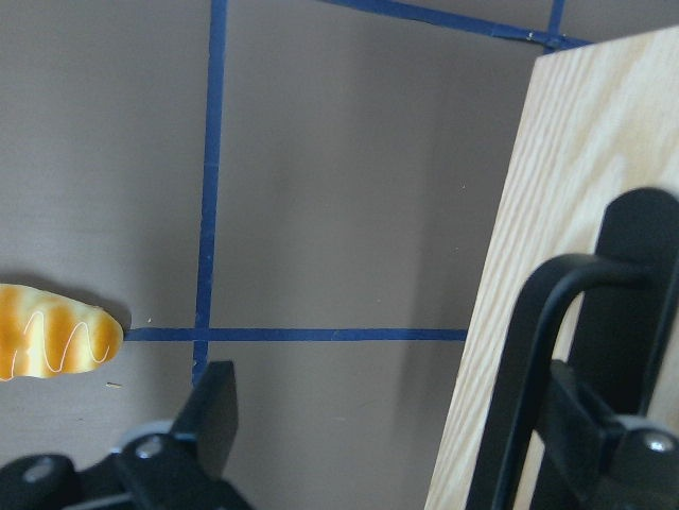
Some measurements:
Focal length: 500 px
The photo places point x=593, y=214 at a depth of 16.1 cm.
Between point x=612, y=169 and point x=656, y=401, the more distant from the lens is point x=612, y=169.
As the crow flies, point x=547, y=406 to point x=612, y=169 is 7.7 cm.
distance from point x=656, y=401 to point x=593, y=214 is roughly 6.0 cm
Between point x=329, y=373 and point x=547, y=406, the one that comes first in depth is point x=547, y=406.
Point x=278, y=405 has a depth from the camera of 38.3 cm.
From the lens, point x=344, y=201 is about 35.7 cm away.
